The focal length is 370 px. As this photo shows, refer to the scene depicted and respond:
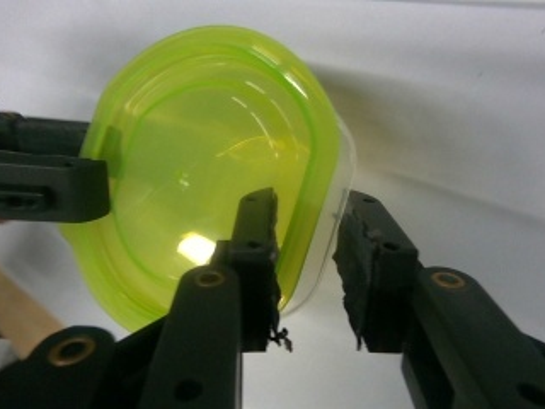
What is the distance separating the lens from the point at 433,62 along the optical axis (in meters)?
0.156

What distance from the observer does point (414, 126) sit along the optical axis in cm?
15.4

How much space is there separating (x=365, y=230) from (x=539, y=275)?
83 millimetres

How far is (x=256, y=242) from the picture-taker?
79mm

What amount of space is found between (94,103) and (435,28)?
0.212 metres

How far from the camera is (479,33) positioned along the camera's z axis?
0.492ft

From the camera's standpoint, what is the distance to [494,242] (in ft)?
0.436

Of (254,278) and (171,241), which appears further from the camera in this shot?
(171,241)

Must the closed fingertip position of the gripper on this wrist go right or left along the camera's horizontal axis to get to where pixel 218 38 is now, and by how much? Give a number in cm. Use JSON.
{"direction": "left", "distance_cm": 2.4}

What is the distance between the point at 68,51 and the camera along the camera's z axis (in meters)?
0.278

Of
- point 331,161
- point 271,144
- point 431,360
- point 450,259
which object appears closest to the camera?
point 431,360

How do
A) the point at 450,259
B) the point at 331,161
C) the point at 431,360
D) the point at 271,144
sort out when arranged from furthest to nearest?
the point at 450,259 > the point at 271,144 > the point at 331,161 > the point at 431,360

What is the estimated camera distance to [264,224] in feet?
0.282

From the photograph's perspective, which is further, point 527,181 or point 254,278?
point 527,181

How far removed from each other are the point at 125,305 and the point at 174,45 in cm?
8.6

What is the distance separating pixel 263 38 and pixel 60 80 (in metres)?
0.238

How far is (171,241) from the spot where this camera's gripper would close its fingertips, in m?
0.049

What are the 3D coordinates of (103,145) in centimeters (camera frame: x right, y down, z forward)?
(-6.0, -2.1, 13.1)

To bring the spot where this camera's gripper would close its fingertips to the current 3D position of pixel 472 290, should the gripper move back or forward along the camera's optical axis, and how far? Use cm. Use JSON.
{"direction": "back", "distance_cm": 4.5}

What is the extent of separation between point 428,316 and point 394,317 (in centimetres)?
1.2

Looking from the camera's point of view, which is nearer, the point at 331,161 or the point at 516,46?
the point at 331,161

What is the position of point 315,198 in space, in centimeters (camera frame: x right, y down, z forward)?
(1.1, -0.1, 9.1)

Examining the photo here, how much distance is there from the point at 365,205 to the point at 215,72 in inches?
2.50

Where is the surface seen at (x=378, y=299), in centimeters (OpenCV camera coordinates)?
(2.2, 1.9, 7.6)

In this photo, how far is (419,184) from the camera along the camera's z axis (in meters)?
0.148

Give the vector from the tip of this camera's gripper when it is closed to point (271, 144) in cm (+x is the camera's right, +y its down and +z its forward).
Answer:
(-0.8, -2.5, 0.2)

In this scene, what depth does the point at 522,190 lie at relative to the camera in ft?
0.435
